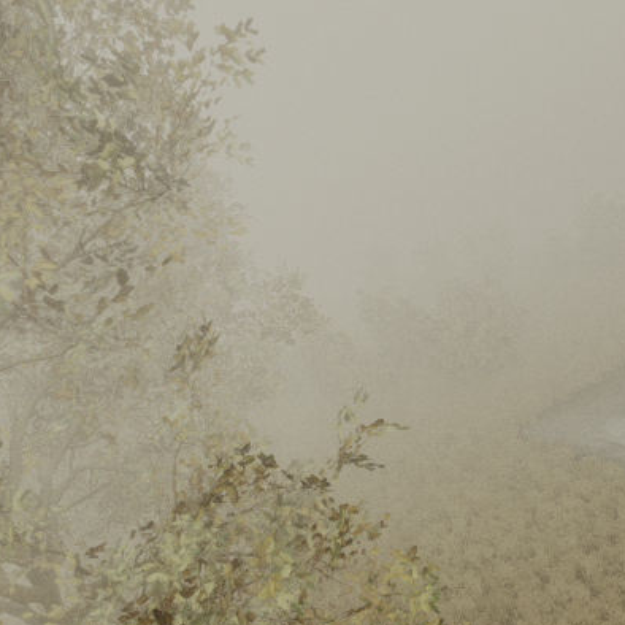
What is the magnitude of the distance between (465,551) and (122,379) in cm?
1292

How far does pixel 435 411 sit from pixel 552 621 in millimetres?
13537

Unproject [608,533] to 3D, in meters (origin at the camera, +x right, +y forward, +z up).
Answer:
(8.17, 15.03, -6.21)

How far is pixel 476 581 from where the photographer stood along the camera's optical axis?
1452cm

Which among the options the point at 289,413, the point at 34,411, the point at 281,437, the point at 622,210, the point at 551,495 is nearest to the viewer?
the point at 34,411

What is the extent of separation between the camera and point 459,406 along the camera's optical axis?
25800mm

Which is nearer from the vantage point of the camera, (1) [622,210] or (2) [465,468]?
(2) [465,468]

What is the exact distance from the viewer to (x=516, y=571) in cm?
1465

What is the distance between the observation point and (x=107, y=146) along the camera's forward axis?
5.22 meters

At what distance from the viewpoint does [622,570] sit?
13961mm

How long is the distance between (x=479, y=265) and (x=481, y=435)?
93.0 feet

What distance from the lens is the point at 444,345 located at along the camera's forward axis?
91.2 feet

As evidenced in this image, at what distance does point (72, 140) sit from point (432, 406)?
80.7 ft

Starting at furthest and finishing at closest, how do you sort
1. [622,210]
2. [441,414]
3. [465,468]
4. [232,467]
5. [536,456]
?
[622,210]
[441,414]
[465,468]
[536,456]
[232,467]

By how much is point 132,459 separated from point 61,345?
17.3ft

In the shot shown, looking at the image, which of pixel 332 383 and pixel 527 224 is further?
pixel 527 224

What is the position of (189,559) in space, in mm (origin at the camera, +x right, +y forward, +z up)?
(-1667, 6624, -3307)

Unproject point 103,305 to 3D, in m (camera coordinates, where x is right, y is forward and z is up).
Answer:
(-2.66, 6.20, 0.08)

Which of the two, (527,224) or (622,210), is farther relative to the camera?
(527,224)

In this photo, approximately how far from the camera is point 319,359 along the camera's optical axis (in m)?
32.0
